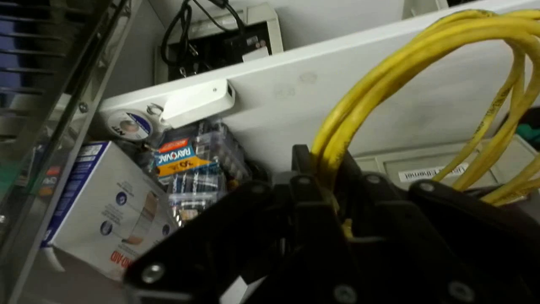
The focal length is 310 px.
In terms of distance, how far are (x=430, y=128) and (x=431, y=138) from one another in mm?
20

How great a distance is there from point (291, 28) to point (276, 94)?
368 mm

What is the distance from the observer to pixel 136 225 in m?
0.337

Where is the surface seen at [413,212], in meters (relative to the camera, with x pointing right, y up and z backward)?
(0.046, -0.019, -0.100)

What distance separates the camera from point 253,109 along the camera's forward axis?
34.6 cm

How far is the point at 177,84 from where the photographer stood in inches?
12.66

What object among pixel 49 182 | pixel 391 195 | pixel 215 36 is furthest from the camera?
pixel 215 36

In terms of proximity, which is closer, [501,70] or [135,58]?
[501,70]

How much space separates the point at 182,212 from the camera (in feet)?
1.002

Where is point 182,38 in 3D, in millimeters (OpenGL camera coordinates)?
(-146, 188, -507)

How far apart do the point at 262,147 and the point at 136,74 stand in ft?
0.778

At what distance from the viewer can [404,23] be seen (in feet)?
0.950

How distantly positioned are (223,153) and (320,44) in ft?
0.487

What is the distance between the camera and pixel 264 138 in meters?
0.389

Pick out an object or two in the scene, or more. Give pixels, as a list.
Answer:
- tool box [388, 169]
- Band-Aid box [118, 215]

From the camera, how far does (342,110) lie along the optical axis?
0.457ft

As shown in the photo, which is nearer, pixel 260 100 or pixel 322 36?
pixel 260 100

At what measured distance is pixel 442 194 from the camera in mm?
118
